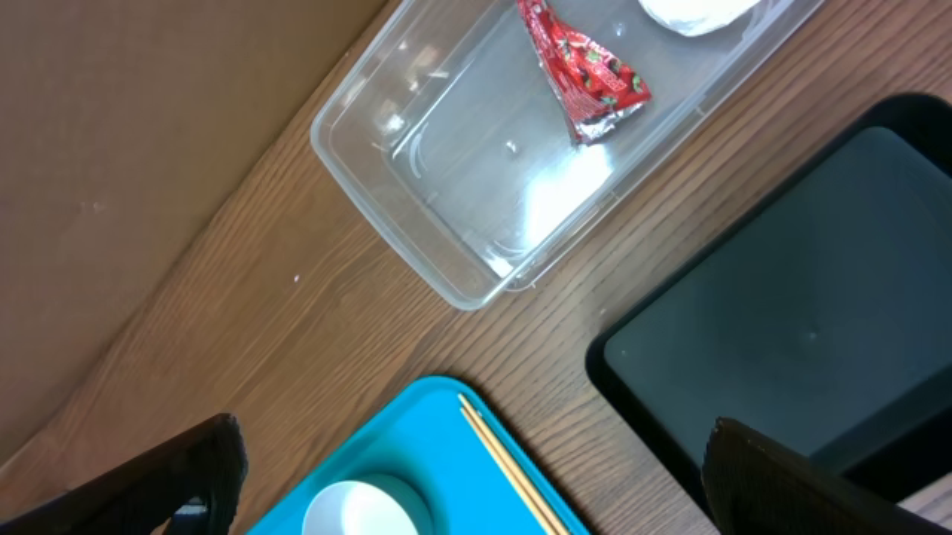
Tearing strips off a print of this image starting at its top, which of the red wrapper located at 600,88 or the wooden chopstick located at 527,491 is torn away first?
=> the red wrapper
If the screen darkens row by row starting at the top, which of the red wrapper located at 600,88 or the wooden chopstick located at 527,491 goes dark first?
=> the red wrapper
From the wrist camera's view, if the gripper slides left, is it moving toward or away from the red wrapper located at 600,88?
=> away from
